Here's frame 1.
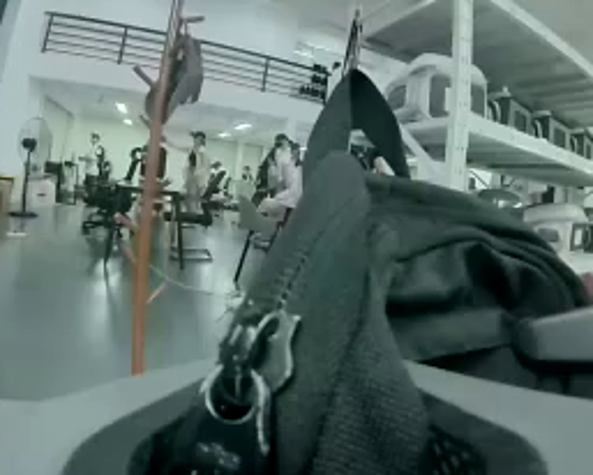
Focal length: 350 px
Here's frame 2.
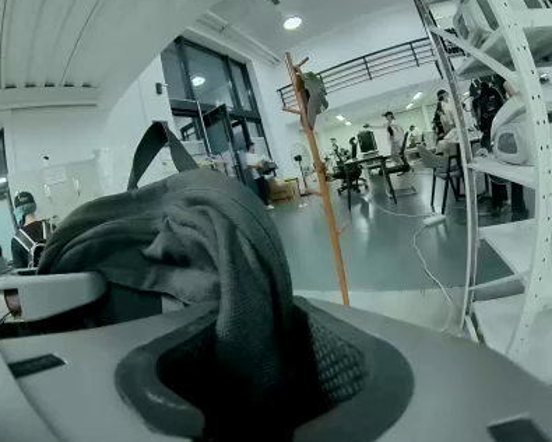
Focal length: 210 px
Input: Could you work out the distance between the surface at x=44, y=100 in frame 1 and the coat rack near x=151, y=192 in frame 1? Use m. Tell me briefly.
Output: About 6.71 m.
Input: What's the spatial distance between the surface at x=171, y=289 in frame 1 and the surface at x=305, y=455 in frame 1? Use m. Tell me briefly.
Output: Somewhere around 2.75 m.
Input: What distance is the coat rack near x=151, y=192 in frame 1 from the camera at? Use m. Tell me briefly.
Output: 0.89 m, roughly.
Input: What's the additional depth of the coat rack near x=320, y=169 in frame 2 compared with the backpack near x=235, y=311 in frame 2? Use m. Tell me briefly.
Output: Around 0.82 m deeper.
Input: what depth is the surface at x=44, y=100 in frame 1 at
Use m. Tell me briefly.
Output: Looks like 5.39 m.
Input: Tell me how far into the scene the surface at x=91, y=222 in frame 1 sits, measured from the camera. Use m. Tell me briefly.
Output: Depth: 4.01 m.
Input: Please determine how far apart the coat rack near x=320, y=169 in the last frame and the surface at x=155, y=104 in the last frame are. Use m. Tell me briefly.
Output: It comes to 3.15 m.
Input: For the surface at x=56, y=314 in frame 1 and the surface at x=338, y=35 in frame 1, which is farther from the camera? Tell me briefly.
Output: The surface at x=338, y=35 in frame 1 is the farther one.
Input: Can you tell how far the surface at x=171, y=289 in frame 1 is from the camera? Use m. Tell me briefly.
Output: 2.63 m from the camera.
